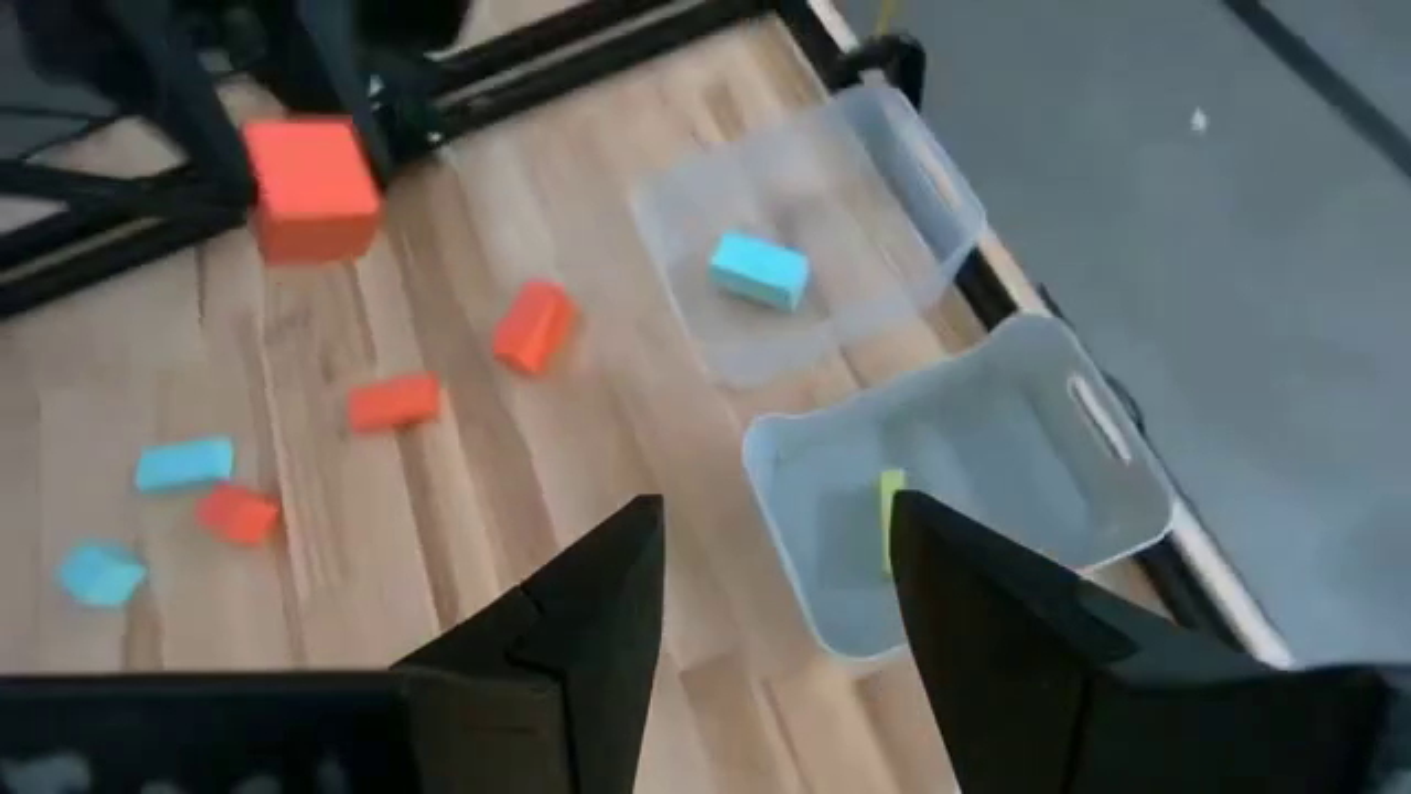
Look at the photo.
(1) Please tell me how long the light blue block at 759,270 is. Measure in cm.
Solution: close to 6.7 centimeters
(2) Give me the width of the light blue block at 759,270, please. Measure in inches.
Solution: 1.7 inches wide.
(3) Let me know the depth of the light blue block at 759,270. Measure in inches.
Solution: Its depth is about 19.2 inches.
